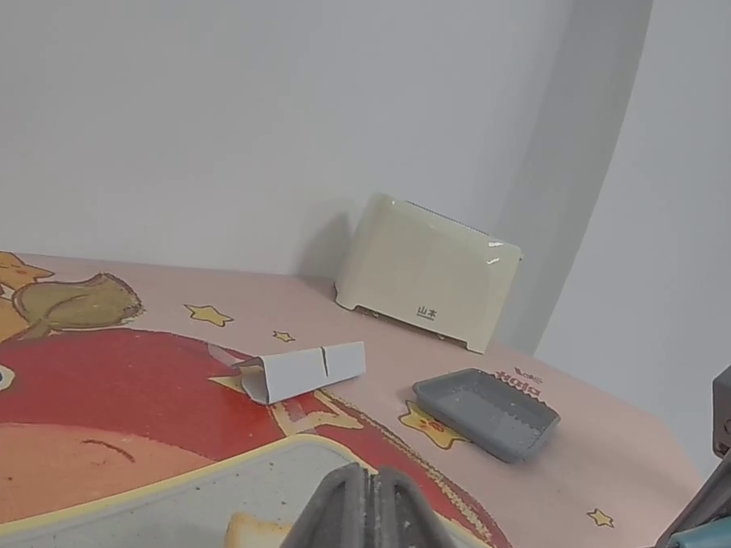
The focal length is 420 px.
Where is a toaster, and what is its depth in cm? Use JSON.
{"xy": [416, 265], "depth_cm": 56.7}
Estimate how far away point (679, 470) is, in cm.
37.6
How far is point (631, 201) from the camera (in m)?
1.233
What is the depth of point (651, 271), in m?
1.192
